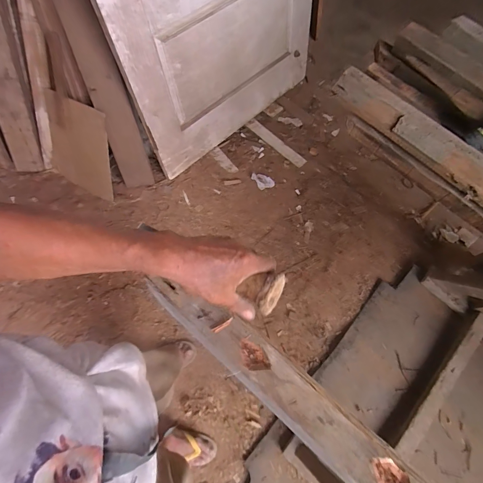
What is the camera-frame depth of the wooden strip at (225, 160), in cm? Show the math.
Edges: (213, 149), (235, 173)
True size parallel to the image plane: about 15.5 cm
Apparent size = sqrt((235 - 213)^2 + (173 - 149)^2) = 33 px
Focal length: about 320 px
Depth = focal length * true size / apparent size = 320 * 15.5 / 33 = 150.3 cm
